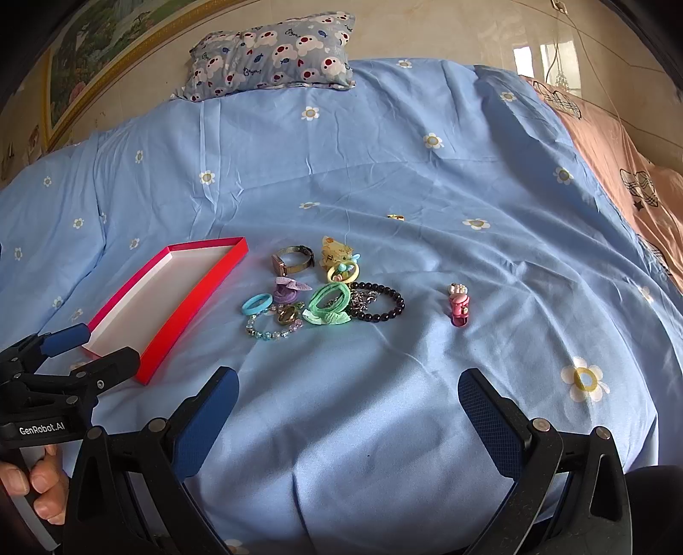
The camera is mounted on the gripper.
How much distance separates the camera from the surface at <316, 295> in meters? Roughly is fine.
0.26 metres.
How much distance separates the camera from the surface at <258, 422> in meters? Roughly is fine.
0.16 metres.
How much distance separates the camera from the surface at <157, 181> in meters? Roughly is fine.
0.59 metres.
